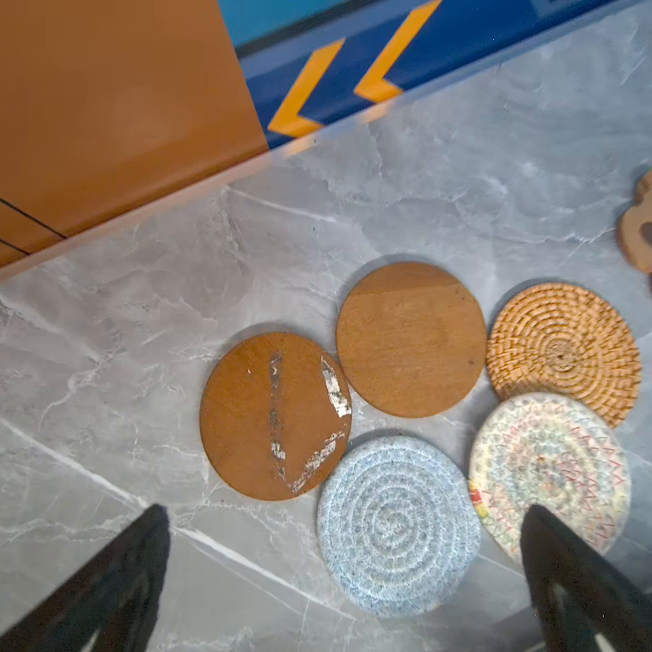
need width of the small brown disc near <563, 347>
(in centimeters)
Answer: about 10.6 cm
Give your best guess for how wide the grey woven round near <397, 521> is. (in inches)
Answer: about 4.2 in
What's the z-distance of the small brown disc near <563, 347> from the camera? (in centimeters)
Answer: about 26.7 cm
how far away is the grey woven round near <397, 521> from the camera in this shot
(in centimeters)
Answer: about 25.0 cm
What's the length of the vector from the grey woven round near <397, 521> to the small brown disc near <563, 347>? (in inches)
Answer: about 6.6 in
